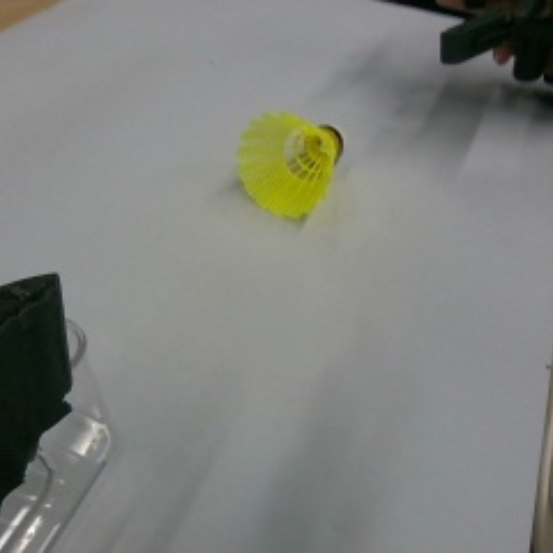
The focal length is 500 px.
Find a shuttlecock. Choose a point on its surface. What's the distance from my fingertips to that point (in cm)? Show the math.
Where the fingertips would meet: at (310, 310), depth ≈ 11.4 cm
Shuttlecock: at (291, 164), depth ≈ 33.7 cm
Forward = object depth − fingertip depth = 33.7 − 11.4 = 22.3 cm
Right of the fingertips ≈ 0.7 cm
Down from the fingertips ≈ -8.3 cm
Distance = √(forward² + right² + down²) = √(22.3² + 0.7² + (-8.3)²) = 23.8 cm
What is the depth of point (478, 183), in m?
0.356
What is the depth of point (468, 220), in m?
0.330
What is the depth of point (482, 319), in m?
0.276
